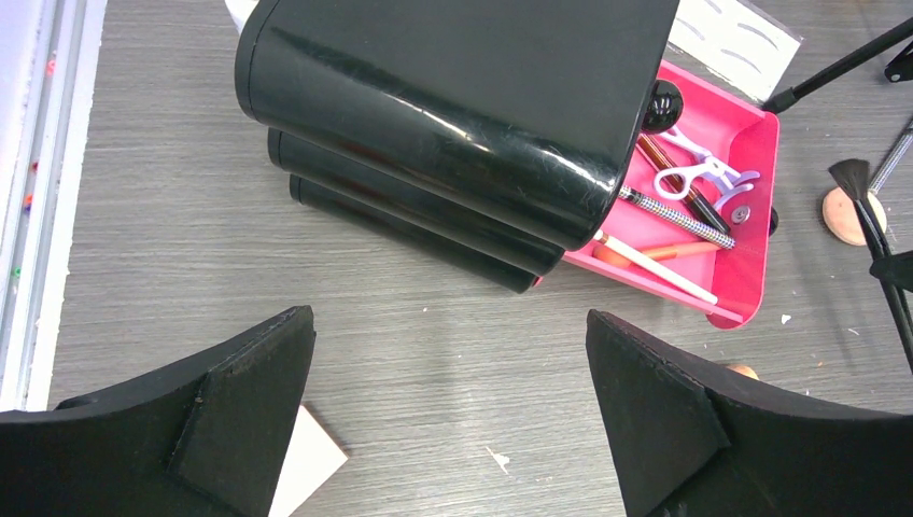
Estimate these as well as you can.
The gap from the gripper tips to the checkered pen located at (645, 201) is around 24.1cm.
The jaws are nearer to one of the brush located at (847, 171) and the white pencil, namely the white pencil.
